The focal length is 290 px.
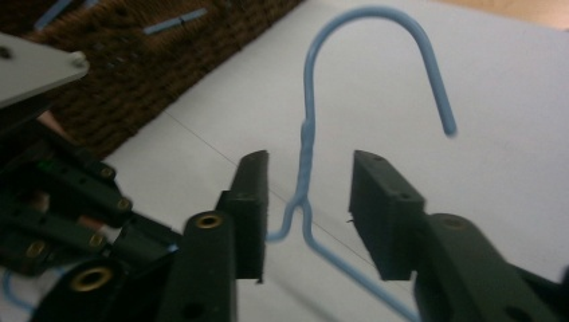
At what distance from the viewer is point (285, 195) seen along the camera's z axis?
227 millimetres

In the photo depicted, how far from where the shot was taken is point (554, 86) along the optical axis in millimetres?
241

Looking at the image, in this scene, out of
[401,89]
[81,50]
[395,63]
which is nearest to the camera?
[81,50]

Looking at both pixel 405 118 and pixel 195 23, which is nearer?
pixel 405 118

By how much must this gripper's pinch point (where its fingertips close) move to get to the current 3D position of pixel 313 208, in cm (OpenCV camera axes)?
(1.3, 2.7, 10.5)

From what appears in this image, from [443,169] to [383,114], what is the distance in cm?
6.8

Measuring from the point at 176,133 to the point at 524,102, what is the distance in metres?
0.306

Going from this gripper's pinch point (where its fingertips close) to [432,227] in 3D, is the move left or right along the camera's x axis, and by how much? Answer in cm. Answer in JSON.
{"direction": "right", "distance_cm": 2.6}

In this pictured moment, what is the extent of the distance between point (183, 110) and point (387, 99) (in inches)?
7.87

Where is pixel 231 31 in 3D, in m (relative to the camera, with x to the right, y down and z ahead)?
(-0.056, -0.142, 0.317)

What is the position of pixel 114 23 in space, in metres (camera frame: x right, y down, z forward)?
(-0.133, -0.109, 0.228)

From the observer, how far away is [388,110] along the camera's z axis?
0.256 meters

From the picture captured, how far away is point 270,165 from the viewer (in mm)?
244

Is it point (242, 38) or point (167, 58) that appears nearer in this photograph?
point (167, 58)

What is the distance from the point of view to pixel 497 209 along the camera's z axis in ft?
0.640

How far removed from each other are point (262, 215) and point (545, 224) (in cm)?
20.6

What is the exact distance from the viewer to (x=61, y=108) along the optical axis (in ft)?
0.761

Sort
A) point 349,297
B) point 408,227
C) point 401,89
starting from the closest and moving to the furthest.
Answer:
point 408,227, point 349,297, point 401,89

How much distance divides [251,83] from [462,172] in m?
0.209

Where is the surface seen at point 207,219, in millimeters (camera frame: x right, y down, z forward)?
(-19, 14, 72)

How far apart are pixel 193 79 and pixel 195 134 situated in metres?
0.072

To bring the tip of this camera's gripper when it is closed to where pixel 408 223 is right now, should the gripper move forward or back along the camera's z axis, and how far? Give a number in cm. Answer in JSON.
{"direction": "back", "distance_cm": 3.8}

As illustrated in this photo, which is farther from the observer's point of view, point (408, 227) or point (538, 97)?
point (538, 97)

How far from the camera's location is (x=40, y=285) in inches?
8.61

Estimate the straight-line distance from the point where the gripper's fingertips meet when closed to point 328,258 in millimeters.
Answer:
101

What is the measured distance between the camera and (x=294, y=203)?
0.216 metres

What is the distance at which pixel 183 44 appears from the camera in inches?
11.14
